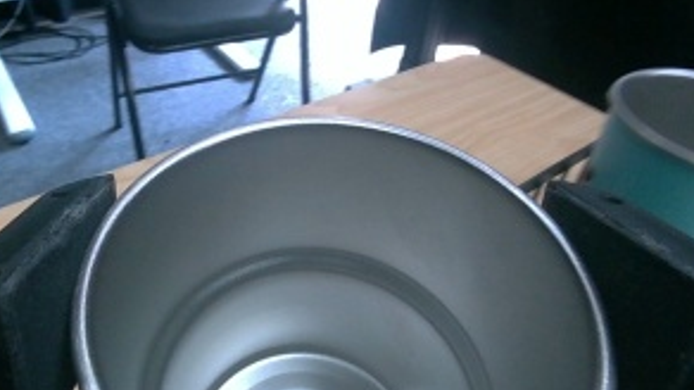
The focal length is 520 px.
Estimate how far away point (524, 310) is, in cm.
8.3
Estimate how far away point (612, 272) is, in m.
0.079
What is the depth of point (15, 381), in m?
0.067
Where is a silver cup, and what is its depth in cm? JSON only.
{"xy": [345, 298], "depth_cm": 11.4}
